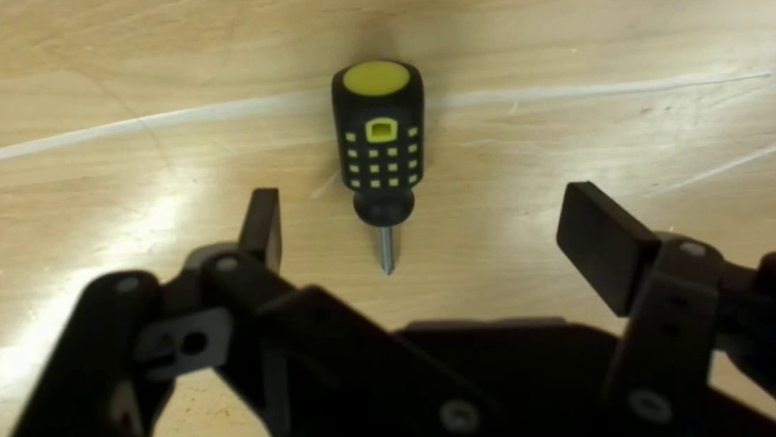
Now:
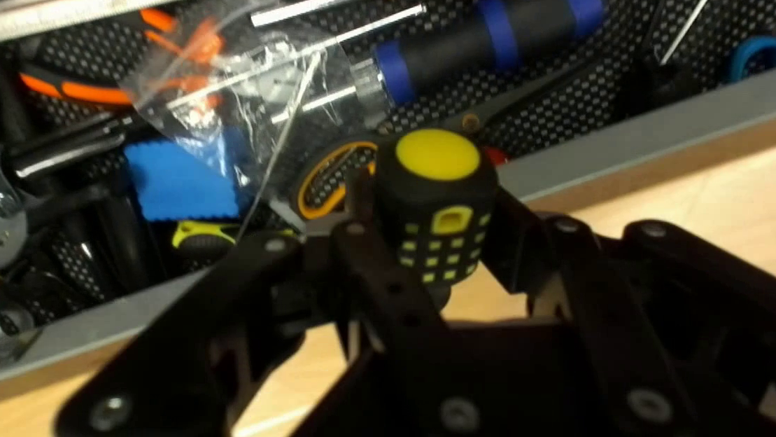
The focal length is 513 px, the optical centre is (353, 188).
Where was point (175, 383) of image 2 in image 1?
on the gripper
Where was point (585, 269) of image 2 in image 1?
on the gripper
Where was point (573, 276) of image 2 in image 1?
on the gripper
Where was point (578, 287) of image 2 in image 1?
on the gripper
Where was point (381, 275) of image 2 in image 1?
on the gripper
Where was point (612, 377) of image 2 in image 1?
on the gripper
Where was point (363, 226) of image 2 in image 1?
on the gripper
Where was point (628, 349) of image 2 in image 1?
on the gripper
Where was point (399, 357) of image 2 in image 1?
on the gripper
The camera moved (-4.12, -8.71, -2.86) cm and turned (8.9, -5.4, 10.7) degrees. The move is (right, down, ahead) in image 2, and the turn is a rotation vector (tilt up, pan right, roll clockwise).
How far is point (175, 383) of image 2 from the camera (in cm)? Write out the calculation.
In image 1: it moves with the camera, so can't triangulate
Depth by eye ~ 8.1 cm
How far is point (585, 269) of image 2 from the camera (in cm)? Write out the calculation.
In image 1: it moves with the camera, so can't triangulate
Depth by eye ~ 10.2 cm
